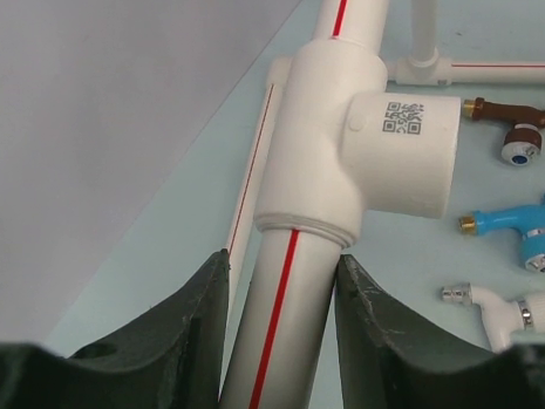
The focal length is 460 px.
Straight-line distance, the white socket seen at <362, 143> to pixel <388, 372>: 0.08 m.
Straight-line distance, the white faucet seen at <506, 307> to pixel <347, 215>: 0.37 m.
Straight-line distance, pixel <18, 101> to pixel <129, 138>: 0.14 m.
Straight-line distance, pixel <279, 379> to pixel <77, 322>: 0.55 m.
